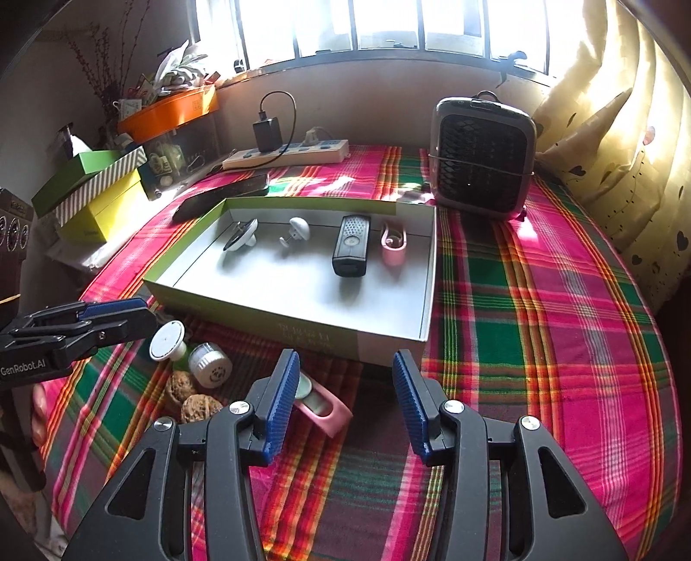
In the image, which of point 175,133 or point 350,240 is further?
point 175,133

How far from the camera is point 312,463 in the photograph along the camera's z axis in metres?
0.124

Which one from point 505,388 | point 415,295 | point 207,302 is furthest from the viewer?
point 415,295

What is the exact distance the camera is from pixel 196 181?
20.11 inches

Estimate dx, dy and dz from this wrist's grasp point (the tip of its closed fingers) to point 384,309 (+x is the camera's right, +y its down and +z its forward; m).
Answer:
(0.029, -0.022, 0.064)

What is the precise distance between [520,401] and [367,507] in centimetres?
11.2

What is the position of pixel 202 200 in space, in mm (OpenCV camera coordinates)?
(-222, -140, 361)

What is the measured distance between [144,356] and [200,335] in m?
0.063

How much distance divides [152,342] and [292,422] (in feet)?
0.382

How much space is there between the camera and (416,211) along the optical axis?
233 mm

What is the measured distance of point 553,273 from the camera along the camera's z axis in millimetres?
203

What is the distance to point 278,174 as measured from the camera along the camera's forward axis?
0.424 meters

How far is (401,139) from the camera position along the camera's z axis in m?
0.501

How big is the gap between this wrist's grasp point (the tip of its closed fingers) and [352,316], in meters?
0.065

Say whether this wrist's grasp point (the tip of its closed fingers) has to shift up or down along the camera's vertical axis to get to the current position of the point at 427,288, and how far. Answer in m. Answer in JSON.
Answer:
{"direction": "up", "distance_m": 0.037}

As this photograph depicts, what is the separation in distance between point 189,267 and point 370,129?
472 millimetres

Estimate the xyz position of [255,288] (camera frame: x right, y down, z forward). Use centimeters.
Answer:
(-7.6, -0.2, 22.3)

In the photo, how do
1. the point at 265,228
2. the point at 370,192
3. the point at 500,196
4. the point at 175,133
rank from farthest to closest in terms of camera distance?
the point at 175,133, the point at 370,192, the point at 265,228, the point at 500,196

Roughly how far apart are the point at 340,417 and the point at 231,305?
97mm

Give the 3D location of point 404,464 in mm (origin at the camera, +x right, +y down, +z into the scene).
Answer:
(33, 95, 119)

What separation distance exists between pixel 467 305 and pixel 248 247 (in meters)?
0.219

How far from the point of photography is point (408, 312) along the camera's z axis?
7.42 inches

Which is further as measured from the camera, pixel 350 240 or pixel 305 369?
pixel 350 240

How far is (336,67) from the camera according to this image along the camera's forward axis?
42.3 cm

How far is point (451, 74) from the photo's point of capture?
0.367m

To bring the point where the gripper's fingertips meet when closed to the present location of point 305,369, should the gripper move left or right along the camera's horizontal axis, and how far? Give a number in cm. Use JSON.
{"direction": "left", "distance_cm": 2.6}

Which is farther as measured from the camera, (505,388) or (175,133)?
(175,133)
